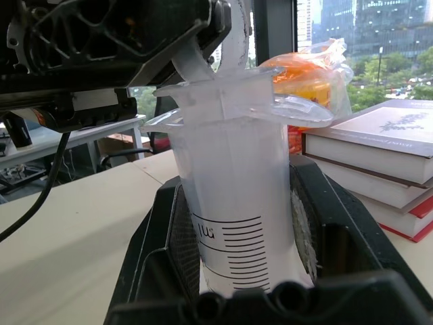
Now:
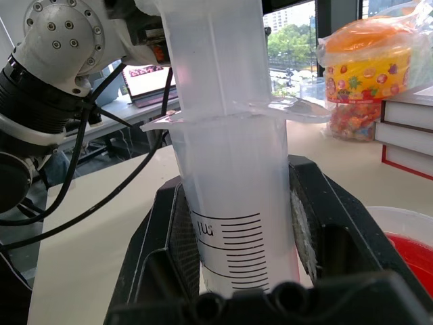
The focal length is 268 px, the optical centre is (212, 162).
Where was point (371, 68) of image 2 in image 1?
hidden
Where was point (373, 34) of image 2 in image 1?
[292, 68]
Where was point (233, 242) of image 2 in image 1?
moved
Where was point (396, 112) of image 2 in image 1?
[315, 145]
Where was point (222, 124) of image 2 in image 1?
moved
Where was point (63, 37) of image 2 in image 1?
out of view
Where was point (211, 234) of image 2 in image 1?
moved
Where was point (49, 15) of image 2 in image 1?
out of view
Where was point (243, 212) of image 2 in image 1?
moved
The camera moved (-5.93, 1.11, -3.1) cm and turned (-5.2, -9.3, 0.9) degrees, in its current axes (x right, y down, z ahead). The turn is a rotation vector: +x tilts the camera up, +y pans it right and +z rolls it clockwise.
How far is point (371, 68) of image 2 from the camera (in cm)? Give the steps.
In image 1: hidden, so can't triangulate
Depth by eye ≈ 42.3 cm
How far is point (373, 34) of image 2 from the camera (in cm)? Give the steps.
In image 1: (292, 68)
Lens distortion: small
Corrected for the turn = (292, 68) rotated by (5.2, 9.3, -0.9) degrees = (345, 30)
Disparity in x = 345 − 373 = -28 px
Pixels from centre = 345 − 212 = 133 px
Depth = (focal length × move right − pixels from centre × move ahead) / disparity = (268 × (-5.93) − 133 × (-3.1)) / (-28) = (-1589.24 − (-412.3)) / (-28) = -1176.94 / (-28) = 42.0 cm
